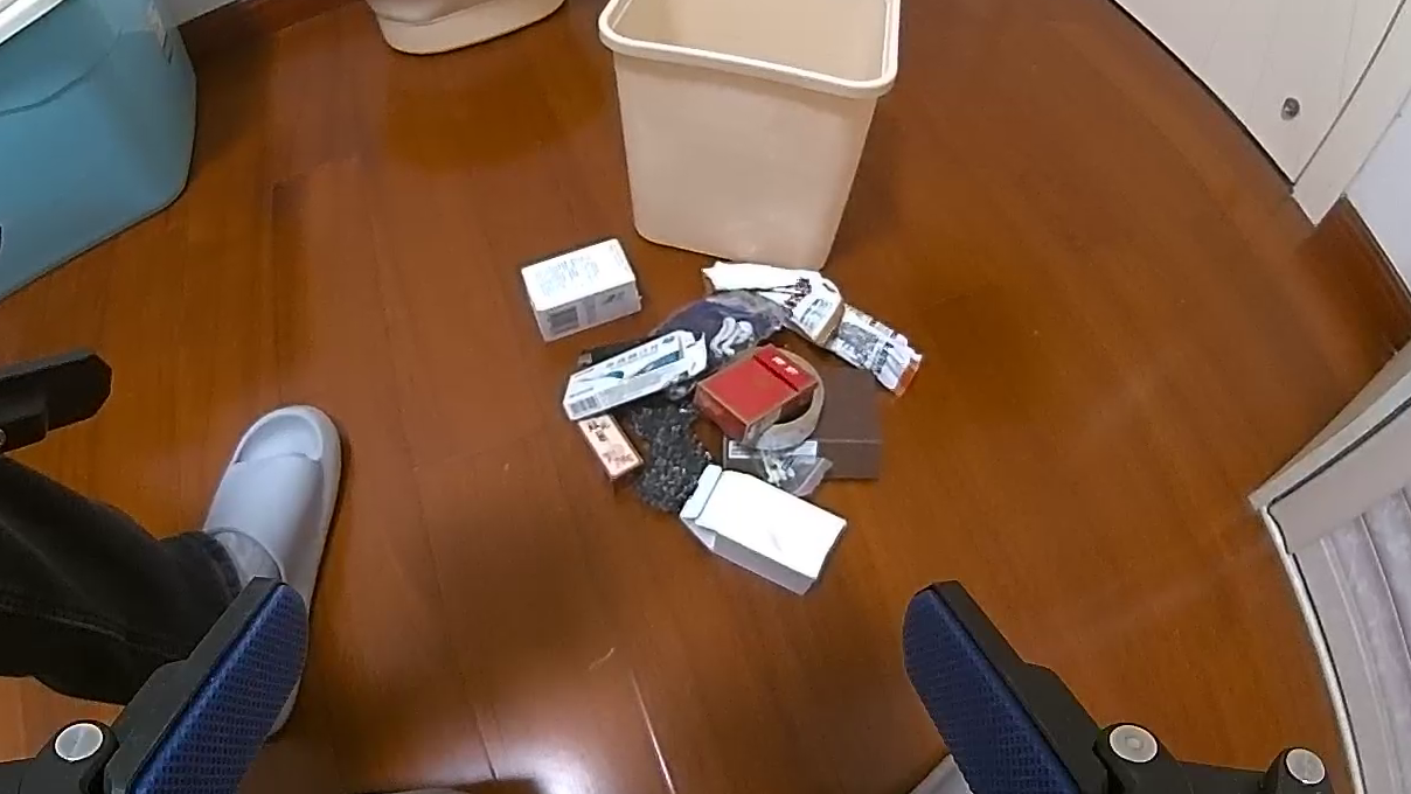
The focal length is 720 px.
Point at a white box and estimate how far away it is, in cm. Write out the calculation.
Pixel: (582, 286)
Endpoints: (531, 306), (633, 272)
Span in pixels = sqrt((633 - 531)**2 + (306 - 272)**2) = 108 px
Physical span ~ 9.3 cm
Depth = focal length * physical span / span in pixels = 720 * 9.3 / 108 = 62.0 cm
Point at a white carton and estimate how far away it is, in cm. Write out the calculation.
Pixel: (769, 527)
Endpoints: (692, 495), (826, 560)
Span in pixels = sqrt((826 - 692)**2 + (560 - 495)**2) = 149 px
Physical span ~ 11.0 cm
Depth = focal length * physical span / span in pixels = 720 * 11.0 / 149 = 53.2 cm
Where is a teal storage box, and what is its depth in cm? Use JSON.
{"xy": [16, 131], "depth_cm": 58.0}
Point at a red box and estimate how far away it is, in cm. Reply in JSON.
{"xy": [756, 388], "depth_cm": 52.9}
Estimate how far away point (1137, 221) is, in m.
0.701
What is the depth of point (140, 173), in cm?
74.3
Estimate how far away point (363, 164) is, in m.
0.798
